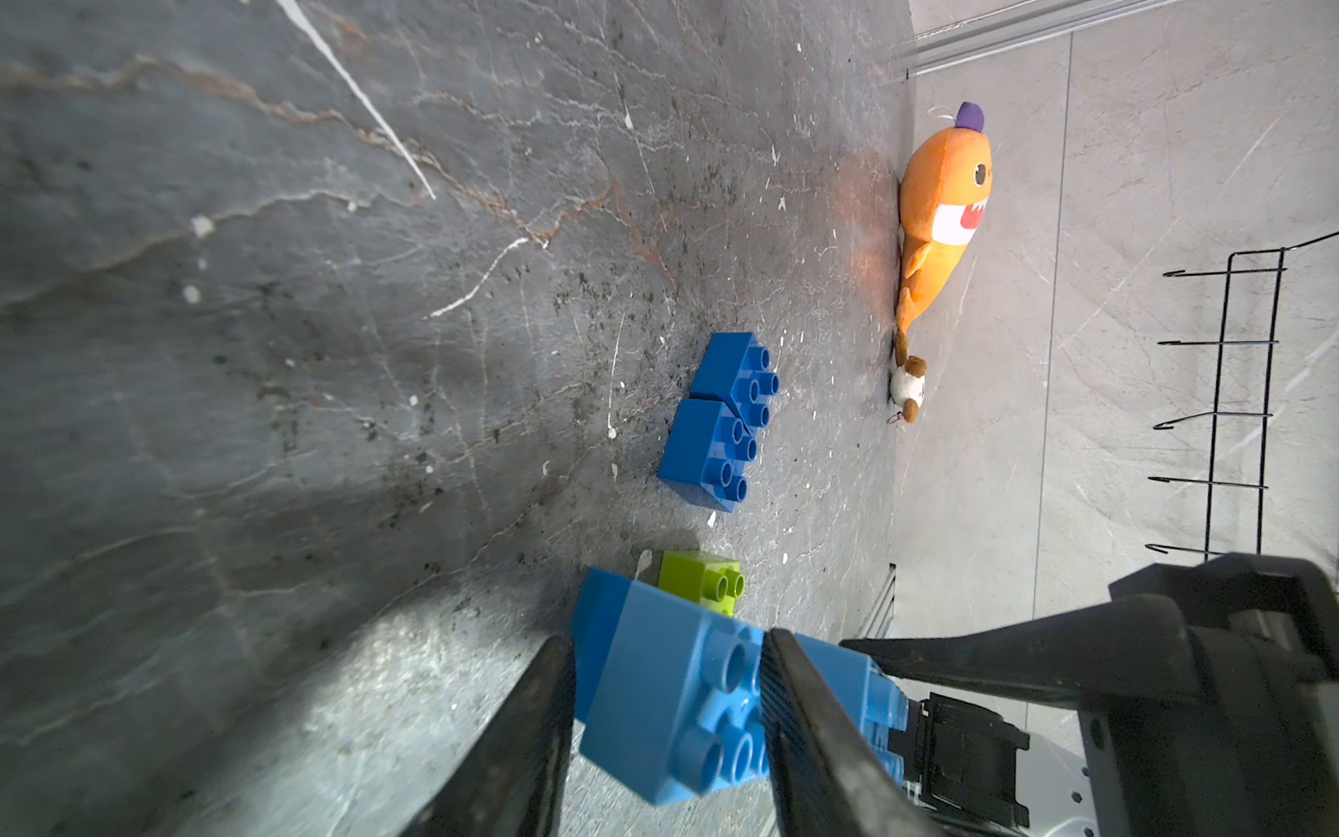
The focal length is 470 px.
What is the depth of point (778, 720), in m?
0.086
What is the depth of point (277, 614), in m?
0.081
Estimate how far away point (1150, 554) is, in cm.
56.9
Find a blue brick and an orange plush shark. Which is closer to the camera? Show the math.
Blue brick: pixel (736, 381), depth ≈ 18.3 cm
Orange plush shark: pixel (946, 184), depth ≈ 51.9 cm
Depths: 18.3 < 51.9
Answer: blue brick
